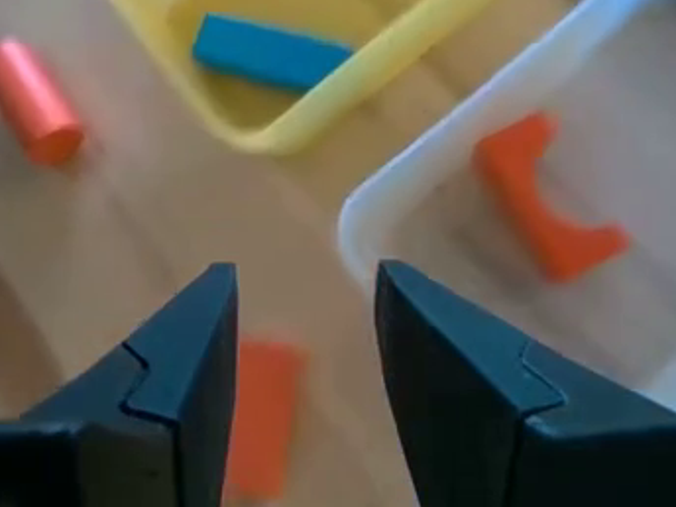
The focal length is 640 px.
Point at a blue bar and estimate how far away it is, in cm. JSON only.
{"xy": [270, 50], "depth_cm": 30.0}
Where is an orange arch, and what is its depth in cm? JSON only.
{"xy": [529, 197], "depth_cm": 25.7}
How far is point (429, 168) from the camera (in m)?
0.28
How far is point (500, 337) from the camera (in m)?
0.08
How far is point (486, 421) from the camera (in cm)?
6.6
